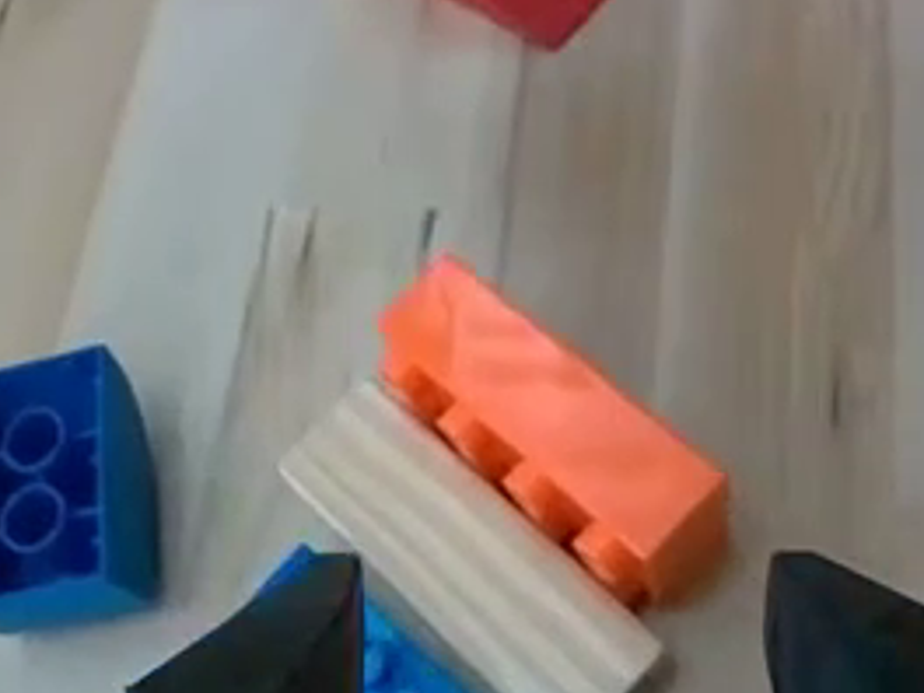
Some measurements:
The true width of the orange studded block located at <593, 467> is 2.4 centimetres.
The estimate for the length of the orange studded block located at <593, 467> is 7.2 centimetres.
